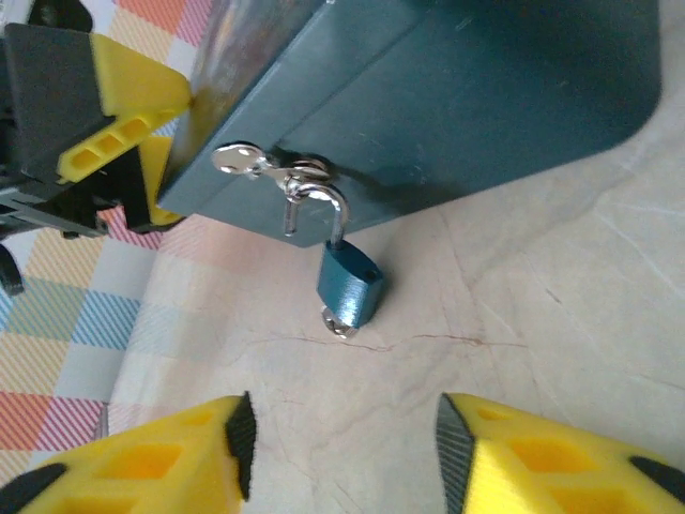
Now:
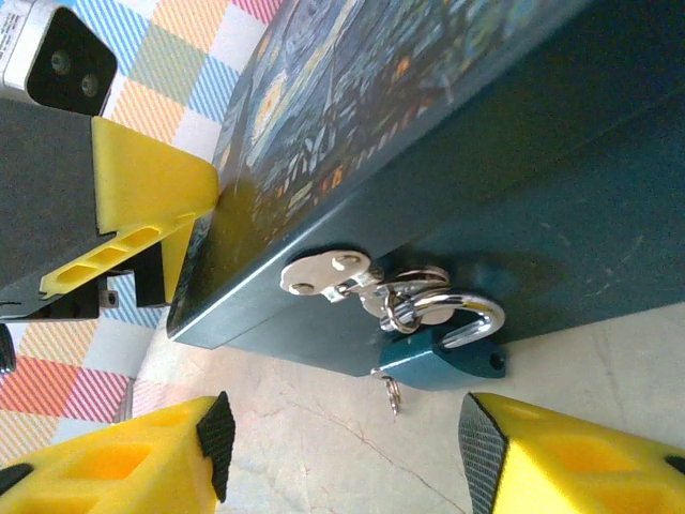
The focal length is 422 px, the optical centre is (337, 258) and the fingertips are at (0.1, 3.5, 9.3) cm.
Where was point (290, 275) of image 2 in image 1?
[218, 160]
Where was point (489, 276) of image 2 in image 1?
[351, 169]
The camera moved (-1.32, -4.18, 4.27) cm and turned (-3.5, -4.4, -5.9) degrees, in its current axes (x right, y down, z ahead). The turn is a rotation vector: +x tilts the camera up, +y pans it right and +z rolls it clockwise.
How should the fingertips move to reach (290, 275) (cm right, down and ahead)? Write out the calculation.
Same point in image 1: (218, 160)
Lens distortion: small
Corrected for the turn = (218, 160) rotated by (3.5, 4.4, 5.9) degrees = (262, 124)
Disparity in y = 124 − 275 = -151 px
Pixels from centre = 124 − 258 = -134 px
Depth = (focal length × move down − pixels from centre × move ahead) / disparity = (422 × (-4.18) − (-134) × 4.27) / (-151) = (-1763.96 − (-572.18)) / (-151) = -1191.78 / (-151) = 7.9 cm
Right of the camera = (x − centre x) × depth / focal length = (290 − 337) × 7.9 / 422 = -0.9 cm
Down from the camera = (y − centre y) × depth / focal length = (275 − 258) × 7.9 / 422 = 0.3 cm
Offset = (right, down, depth) − fingertips = (-0.9, 0.3, 7.9) − (0.1, 3.5, 9.3) = (-1.0, -3.2, -1.4) cm
Between the fingers? no
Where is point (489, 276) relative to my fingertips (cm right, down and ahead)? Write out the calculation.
Same point in image 1: (351, 169)
Lens distortion: small
Corrected for the turn = (351, 169) rotated by (3.5, 4.4, 5.9) degrees = (395, 145)
Disparity in y = 145 − 276 = -131 px
Pixels from centre = 145 − 258 = -113 px
Depth = (focal length × move down − pixels from centre × move ahead) / disparity = (422 × (-4.18) − (-113) × 4.27) / (-131) = (-1763.96 − (-482.51)) / (-131) = -1281.45 / (-131) = 9.8 cm
Right of the camera = (x − centre x) × depth / focal length = (489 − 337) × 9.8 / 422 = 3.5 cm
Down from the camera = (y − centre y) × depth / focal length = (276 − 258) × 9.8 / 422 = 0.4 cm
Offset = (right, down, depth) − fingertips = (3.5, 0.4, 9.8) − (0.1, 3.5, 9.3) = (3.4, -3.1, 0.5) cm
Between the fingers? no
